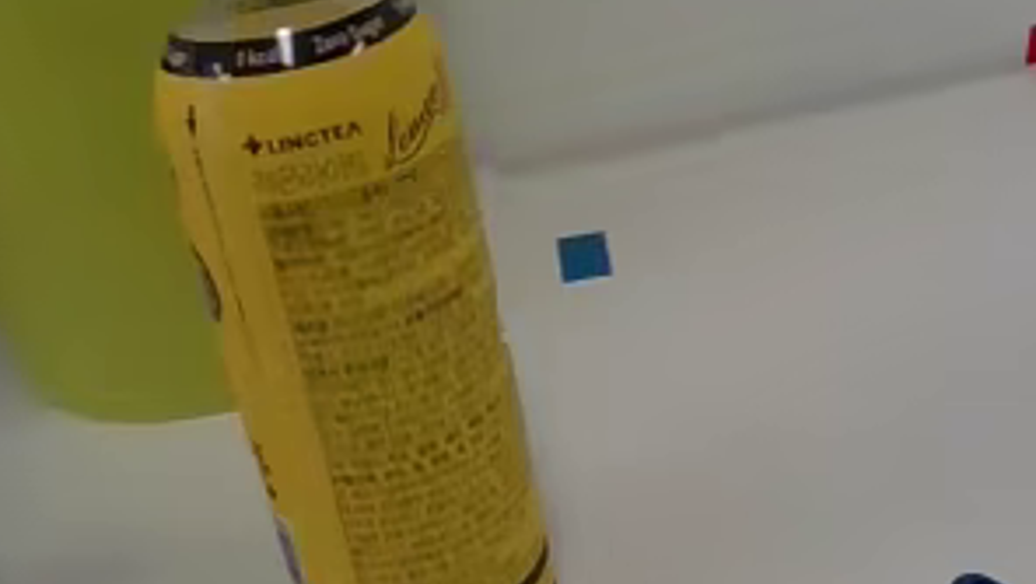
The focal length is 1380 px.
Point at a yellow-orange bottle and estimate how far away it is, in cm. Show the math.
Position in the image: (327, 197)
Endpoints: (208, 297), (480, 229)
Size in pixels = √((480 - 208)² + (297 - 229)²) = 280 px
Physical size ≈ 5.9 cm
Distance = focal length · physical size / size in pixels = 1380 · 5.9 / 280 = 29.1 cm
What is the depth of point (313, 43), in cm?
26.4
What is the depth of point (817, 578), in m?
0.347
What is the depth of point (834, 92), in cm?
62.4
